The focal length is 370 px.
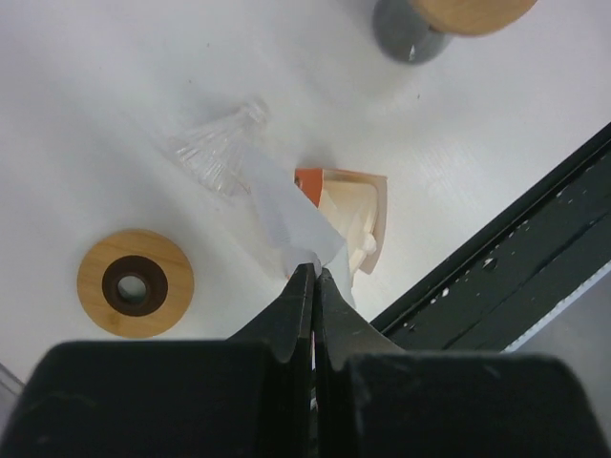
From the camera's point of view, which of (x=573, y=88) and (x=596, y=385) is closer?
(x=573, y=88)

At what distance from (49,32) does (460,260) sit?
50.8 centimetres

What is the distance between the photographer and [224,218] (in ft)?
1.357

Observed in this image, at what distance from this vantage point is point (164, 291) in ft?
1.324

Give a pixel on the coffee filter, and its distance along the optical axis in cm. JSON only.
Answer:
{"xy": [286, 215], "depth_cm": 15.5}

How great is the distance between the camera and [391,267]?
0.444 m

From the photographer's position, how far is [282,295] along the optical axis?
110 millimetres

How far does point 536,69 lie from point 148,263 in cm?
48.9

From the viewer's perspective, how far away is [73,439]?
0.095 ft

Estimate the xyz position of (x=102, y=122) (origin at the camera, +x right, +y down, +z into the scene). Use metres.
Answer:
(-0.216, -0.111, 0.385)

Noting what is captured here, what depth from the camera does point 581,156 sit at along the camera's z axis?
0.451 meters

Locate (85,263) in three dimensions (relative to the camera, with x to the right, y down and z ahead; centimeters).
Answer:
(-23.9, 3.6, 39.2)

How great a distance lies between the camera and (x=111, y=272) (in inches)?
15.50

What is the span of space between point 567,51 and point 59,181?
0.585 meters

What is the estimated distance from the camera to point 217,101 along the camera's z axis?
394 mm

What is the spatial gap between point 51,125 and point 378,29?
35.8 centimetres

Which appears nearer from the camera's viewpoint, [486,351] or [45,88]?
[45,88]
